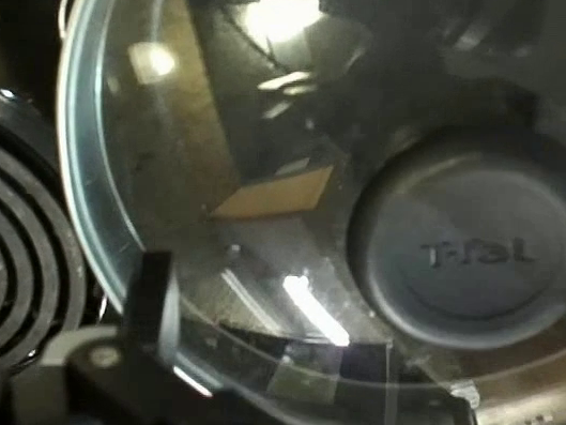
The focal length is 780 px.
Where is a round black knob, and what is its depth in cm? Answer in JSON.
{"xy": [477, 240], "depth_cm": 16.4}
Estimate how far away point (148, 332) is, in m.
0.126
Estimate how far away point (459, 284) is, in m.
0.167
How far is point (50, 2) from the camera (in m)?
0.307
